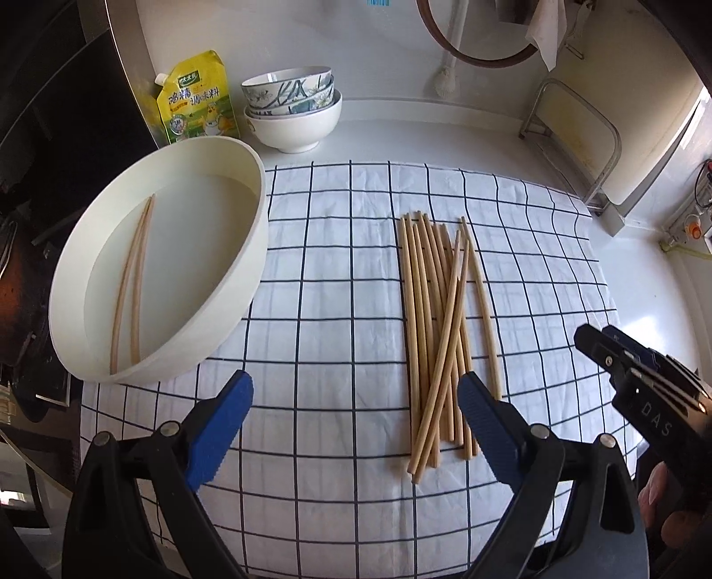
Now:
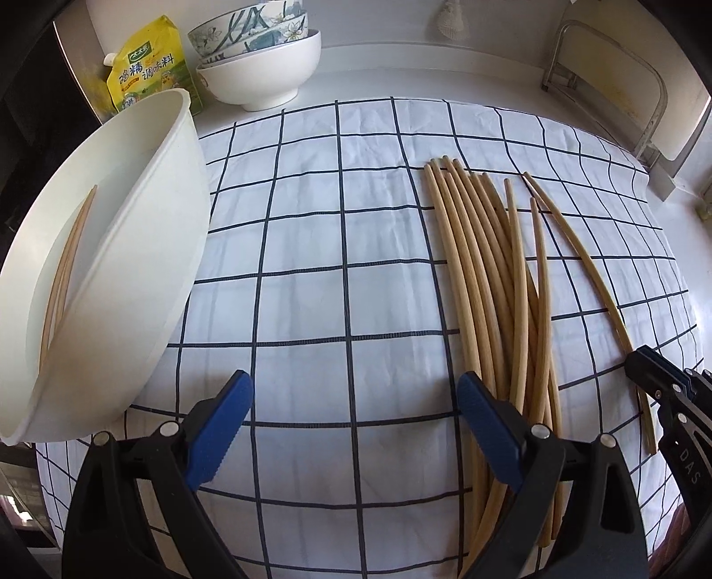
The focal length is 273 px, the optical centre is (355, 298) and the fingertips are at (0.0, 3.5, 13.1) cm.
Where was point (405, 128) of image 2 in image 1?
[395, 187]
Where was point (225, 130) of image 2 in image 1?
[268, 171]
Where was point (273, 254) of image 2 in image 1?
[309, 270]
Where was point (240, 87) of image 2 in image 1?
[281, 137]
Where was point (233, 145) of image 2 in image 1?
[275, 185]
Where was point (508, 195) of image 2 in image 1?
[456, 240]
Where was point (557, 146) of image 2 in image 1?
[507, 199]
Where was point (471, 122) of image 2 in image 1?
[442, 183]
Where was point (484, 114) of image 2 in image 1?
[452, 177]
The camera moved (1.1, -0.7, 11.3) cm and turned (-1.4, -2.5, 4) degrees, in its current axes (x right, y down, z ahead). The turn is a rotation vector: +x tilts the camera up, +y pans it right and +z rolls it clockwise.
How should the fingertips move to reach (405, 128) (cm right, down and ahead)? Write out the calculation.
Same point in image 1: (395, 187)
Lens distortion: too large to triangulate
Estimated depth: about 18.5 cm
Right of the camera: about 4.0 cm
Down from the camera: about -13.6 cm
From the fingertips = (right, down, depth) - fingertips = (4.0, -13.6, 18.5) - (0.0, 3.5, 13.1) = (4.0, -17.1, 5.4) cm
Would closing now pinch that exact spot? no
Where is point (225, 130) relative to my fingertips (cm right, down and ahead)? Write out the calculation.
Same point in image 1: (268, 171)
Lens distortion: too large to triangulate
Estimated depth: about 19.6 cm
Right of the camera: about -12.0 cm
Down from the camera: about -15.6 cm
From the fingertips = (right, down, depth) - fingertips = (-12.0, -15.6, 19.6) - (0.0, 3.5, 13.1) = (-12.0, -19.1, 6.5) cm
Would closing now pinch that exact spot? no
